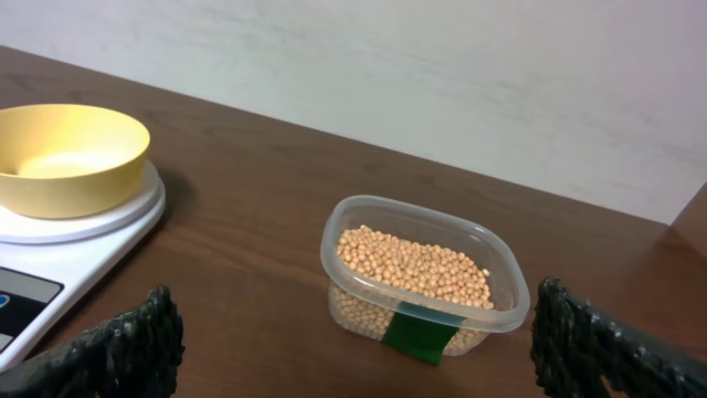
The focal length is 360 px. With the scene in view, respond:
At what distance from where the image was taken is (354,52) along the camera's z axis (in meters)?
0.547

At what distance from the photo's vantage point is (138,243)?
1.037 ft

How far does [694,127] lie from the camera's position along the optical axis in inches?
21.76

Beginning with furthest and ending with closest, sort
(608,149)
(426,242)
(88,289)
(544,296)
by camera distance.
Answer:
(608,149), (426,242), (88,289), (544,296)

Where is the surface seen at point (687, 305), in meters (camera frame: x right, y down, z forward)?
(0.388, 0.125, 0.408)

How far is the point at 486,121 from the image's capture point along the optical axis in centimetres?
58.0

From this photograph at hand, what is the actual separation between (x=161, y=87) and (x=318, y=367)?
555 millimetres

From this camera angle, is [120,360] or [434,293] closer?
[120,360]

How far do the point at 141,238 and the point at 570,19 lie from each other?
598 mm

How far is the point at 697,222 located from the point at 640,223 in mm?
89

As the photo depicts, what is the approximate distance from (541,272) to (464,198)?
151mm

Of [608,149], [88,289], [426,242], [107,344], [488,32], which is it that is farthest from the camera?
[608,149]

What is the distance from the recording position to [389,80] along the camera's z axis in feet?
1.846

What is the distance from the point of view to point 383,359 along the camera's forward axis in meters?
0.270

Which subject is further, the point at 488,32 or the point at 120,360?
the point at 488,32

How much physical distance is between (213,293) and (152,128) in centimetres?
31.7

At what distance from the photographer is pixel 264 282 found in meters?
0.310

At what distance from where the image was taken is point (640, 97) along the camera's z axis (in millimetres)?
538

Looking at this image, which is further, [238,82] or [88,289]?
[238,82]

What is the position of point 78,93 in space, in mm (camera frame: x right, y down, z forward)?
(-411, -157, 538)

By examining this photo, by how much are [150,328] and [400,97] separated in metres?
0.544

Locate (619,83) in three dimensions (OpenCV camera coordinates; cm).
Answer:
(40.3, -17.0, 53.1)

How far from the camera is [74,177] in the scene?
240 mm
